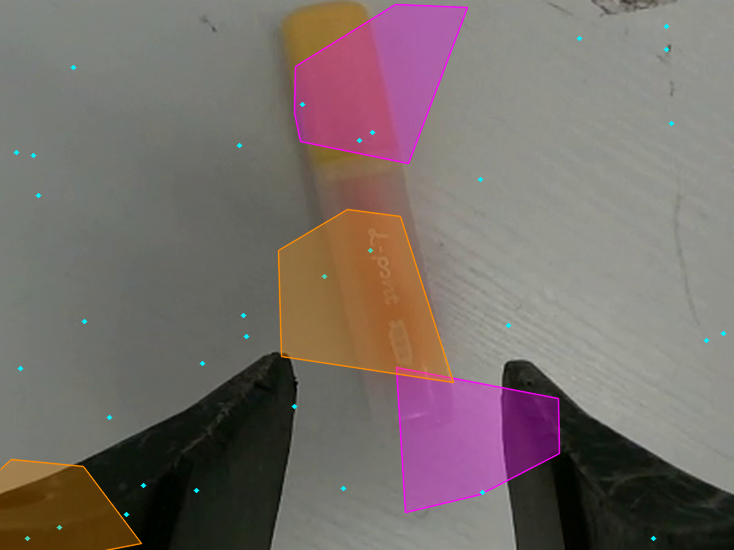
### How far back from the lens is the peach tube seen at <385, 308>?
It's roughly 7.7 inches from the lens.

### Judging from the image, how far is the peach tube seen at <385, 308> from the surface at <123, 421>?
approx 3.2 inches

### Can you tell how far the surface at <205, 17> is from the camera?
It's roughly 7.9 inches from the lens.

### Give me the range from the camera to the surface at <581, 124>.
8.0 inches or so.

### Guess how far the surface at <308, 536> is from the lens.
Roughly 8.2 inches.

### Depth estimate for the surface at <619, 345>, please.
Approximately 8.2 inches.

